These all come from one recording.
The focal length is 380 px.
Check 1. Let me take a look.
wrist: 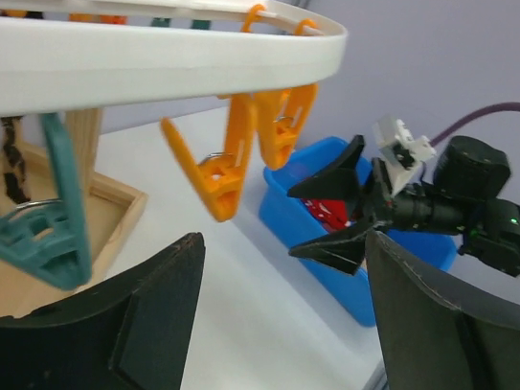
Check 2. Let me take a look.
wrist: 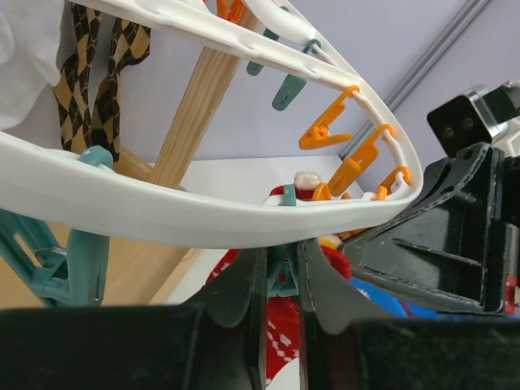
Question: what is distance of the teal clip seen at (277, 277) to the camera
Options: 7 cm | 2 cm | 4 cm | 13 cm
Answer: 13 cm

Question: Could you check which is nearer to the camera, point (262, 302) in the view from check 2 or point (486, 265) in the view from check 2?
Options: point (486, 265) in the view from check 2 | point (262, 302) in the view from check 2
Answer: point (262, 302) in the view from check 2

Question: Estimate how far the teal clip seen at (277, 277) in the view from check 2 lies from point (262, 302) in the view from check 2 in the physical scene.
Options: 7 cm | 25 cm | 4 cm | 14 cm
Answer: 4 cm

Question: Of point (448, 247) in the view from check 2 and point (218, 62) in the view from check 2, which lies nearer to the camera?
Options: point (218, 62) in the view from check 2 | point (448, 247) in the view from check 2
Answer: point (448, 247) in the view from check 2

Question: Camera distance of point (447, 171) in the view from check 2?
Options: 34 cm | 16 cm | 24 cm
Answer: 24 cm

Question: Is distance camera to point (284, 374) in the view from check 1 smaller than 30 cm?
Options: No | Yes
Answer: No

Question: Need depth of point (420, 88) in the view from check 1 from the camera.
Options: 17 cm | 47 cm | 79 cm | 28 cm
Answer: 79 cm

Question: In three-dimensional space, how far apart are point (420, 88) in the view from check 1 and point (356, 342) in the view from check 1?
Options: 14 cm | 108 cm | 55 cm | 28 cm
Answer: 55 cm

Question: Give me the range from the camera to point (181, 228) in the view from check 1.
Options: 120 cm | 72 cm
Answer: 72 cm

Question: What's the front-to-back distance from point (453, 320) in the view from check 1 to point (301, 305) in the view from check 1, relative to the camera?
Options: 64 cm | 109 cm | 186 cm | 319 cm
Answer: 64 cm

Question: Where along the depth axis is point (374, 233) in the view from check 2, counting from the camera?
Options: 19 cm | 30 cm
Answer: 19 cm

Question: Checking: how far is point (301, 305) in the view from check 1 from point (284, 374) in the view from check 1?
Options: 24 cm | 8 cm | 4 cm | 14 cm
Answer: 14 cm

